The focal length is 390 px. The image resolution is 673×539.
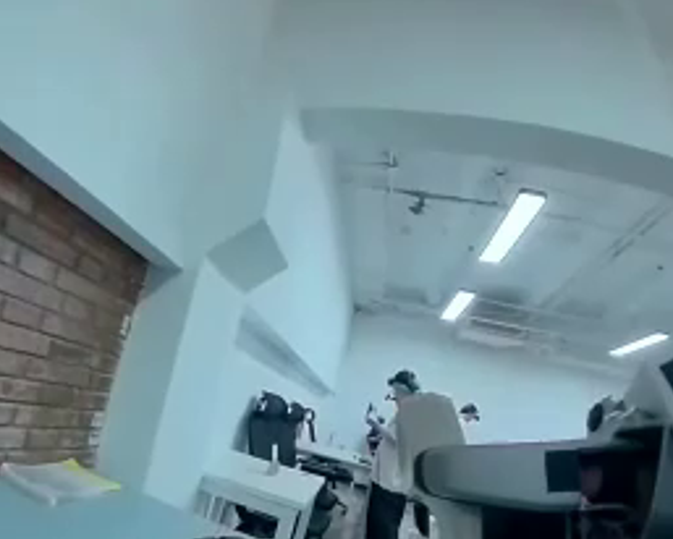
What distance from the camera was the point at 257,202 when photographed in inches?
47.41

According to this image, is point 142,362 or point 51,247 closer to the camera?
point 51,247

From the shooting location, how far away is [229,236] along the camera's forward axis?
1170mm

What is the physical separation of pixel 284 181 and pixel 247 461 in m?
1.36

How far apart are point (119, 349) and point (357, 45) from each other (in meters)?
1.44

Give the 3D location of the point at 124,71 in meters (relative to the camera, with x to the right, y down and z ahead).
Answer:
(-0.445, -0.472, 0.786)

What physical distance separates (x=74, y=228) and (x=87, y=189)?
191 mm

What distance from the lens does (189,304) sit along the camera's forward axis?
3.657ft

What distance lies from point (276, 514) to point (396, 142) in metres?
1.48

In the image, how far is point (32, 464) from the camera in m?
0.69

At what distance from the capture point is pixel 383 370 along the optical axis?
18.841 ft

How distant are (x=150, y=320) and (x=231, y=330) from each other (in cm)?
39.0

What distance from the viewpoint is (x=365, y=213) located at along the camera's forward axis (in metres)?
4.05

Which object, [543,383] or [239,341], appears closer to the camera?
[239,341]

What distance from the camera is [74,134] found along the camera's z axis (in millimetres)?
661

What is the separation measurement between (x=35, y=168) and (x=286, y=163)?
852 millimetres

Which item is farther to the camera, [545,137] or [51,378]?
[545,137]

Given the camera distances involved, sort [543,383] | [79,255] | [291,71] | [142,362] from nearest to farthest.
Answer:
[79,255]
[142,362]
[291,71]
[543,383]

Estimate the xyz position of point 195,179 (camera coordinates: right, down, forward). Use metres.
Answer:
(-0.415, -0.288, 1.160)

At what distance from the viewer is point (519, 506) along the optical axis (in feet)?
0.54

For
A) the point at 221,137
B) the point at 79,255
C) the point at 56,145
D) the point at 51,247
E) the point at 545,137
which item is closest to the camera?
the point at 56,145

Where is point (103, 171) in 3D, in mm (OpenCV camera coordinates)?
(-485, -233, 757)

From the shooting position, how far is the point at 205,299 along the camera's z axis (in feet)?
3.96
